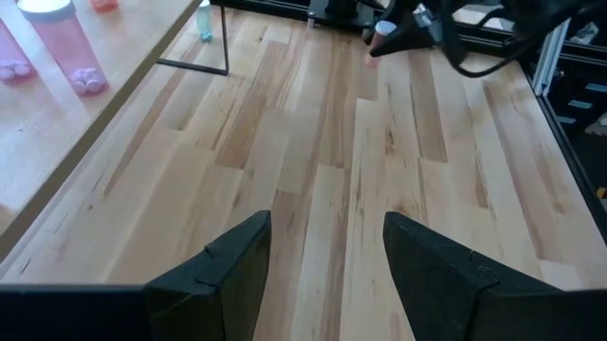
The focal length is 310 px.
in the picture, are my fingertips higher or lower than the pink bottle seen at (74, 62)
lower
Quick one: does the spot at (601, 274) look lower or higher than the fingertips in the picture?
lower
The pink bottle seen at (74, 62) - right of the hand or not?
no
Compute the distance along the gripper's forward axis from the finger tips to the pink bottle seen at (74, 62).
approx. 123 millimetres
